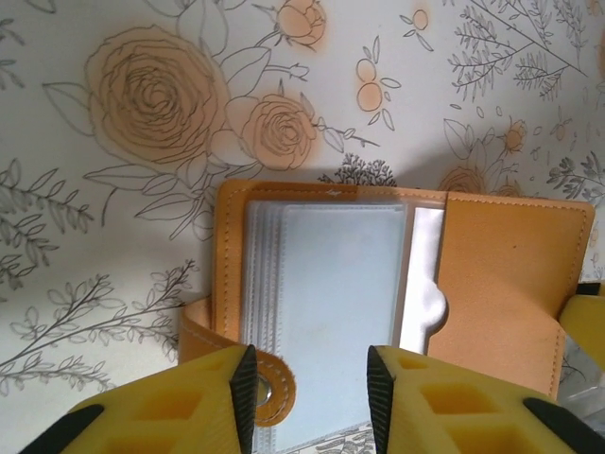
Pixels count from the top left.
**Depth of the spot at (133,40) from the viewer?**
Its depth is about 104 mm.

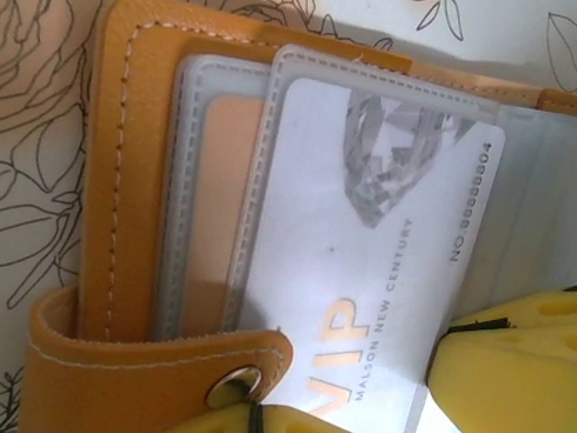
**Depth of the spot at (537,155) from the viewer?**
Its depth is about 129 mm.

